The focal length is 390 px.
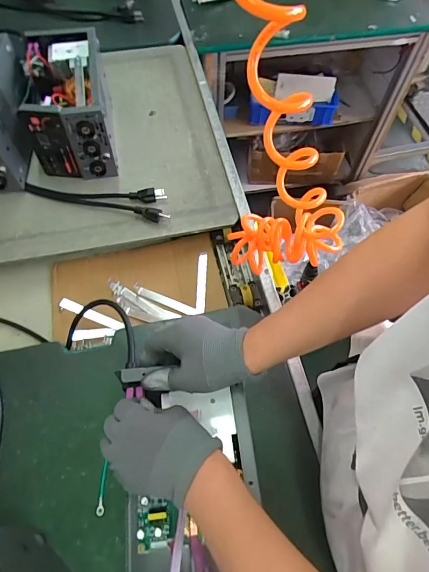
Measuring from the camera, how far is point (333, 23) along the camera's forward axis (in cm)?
107.5

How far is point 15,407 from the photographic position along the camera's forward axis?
568mm

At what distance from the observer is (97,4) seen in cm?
103.1

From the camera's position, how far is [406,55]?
1.210 meters

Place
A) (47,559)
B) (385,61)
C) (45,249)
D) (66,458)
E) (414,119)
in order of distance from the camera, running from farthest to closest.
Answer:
1. (414,119)
2. (385,61)
3. (45,249)
4. (66,458)
5. (47,559)

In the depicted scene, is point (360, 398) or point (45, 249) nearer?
point (360, 398)

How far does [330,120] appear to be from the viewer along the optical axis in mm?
1389

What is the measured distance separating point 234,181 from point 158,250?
0.205 m

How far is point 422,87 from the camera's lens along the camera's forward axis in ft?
6.738

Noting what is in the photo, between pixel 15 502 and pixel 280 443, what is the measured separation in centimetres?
35.6

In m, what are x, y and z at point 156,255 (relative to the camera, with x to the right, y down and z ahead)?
(-0.117, -0.062, 0.784)

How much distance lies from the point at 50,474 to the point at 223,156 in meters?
0.652

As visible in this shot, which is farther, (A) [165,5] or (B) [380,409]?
(A) [165,5]

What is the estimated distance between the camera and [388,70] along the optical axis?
1.351m

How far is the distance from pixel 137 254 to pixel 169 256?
6.3 cm

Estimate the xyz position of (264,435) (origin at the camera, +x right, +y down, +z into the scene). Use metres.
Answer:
(0.069, 0.207, 0.537)

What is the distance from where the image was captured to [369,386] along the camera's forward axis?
1.021ft

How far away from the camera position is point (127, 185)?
30.25 inches

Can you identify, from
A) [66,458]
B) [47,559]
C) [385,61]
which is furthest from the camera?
[385,61]

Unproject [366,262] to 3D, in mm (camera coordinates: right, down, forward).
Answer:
(137, -22, 350)

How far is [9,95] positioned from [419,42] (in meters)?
1.119

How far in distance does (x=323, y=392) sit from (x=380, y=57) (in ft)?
4.371

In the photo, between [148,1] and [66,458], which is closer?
[66,458]
